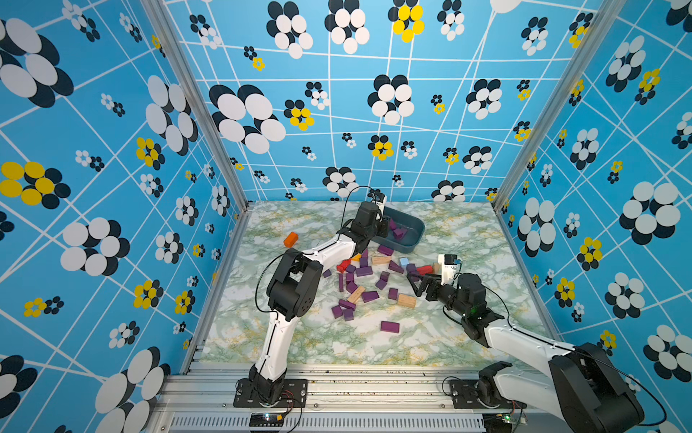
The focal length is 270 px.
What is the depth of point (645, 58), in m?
0.633
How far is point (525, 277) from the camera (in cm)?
104.0
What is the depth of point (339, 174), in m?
1.152
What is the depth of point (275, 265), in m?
1.030
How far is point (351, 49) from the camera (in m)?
0.793
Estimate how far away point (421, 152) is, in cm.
106.5
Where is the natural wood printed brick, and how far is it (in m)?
(377, 260), 1.025 m
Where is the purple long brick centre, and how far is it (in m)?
(367, 296), 0.937 m
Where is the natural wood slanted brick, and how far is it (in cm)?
(353, 299), 92.6 cm
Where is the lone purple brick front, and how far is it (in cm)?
(393, 327), 86.6 cm
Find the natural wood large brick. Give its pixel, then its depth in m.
(403, 300), 0.905 m
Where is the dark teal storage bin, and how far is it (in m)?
(415, 226), 1.103 m
